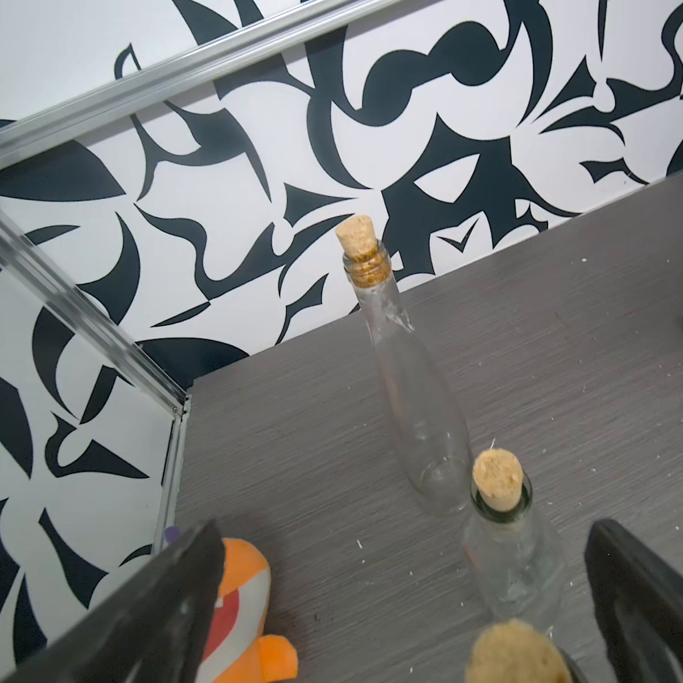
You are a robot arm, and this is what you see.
wrist camera: gripper needs up or down to point at the short bottle at pixel (514, 553)?
Down

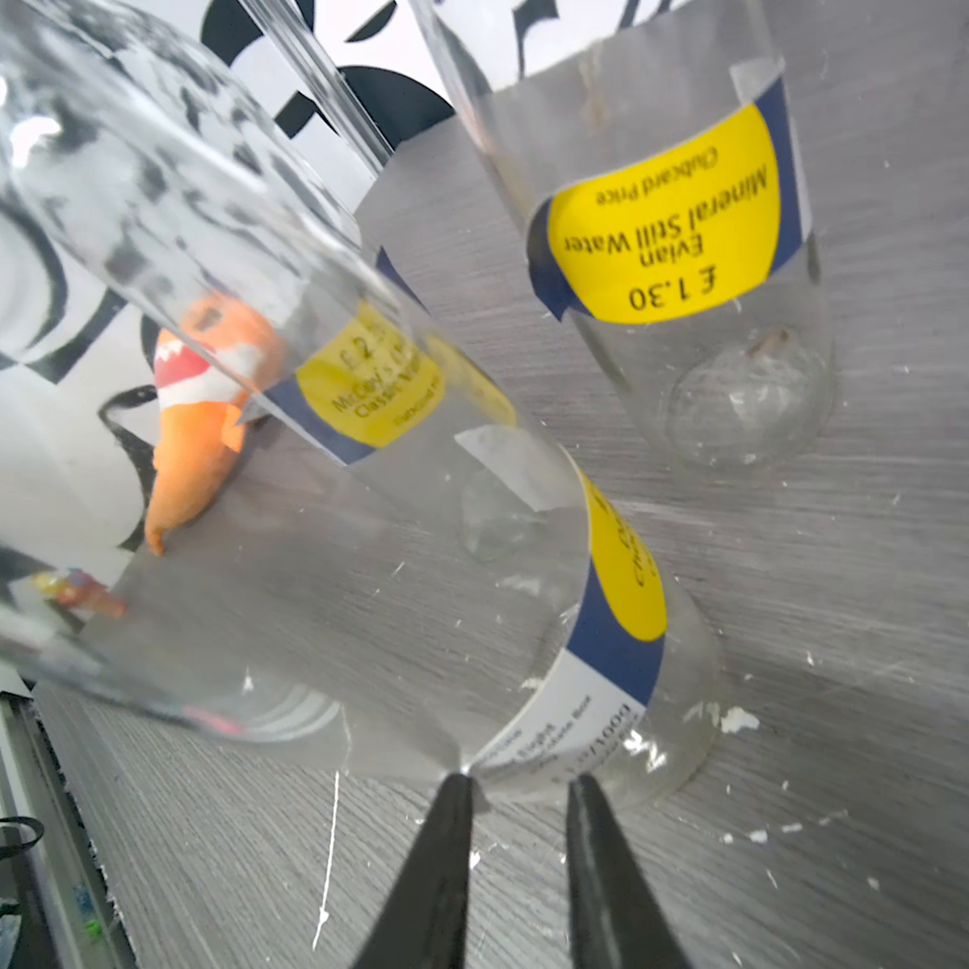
wrist camera: gripper needs up or down to point at the label at pixel (656, 240)?
Up

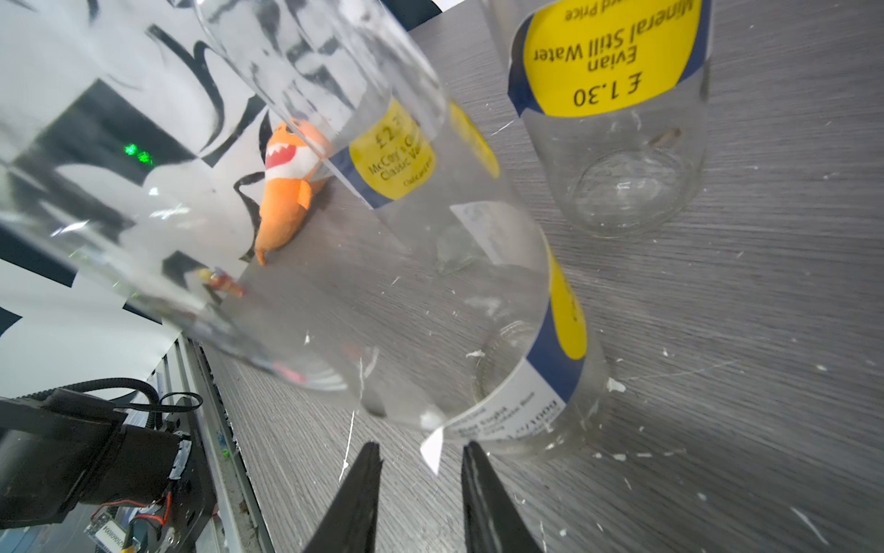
wrist camera: gripper needs up or down to point at the tall corked bottle at pixel (606, 62)?
Up

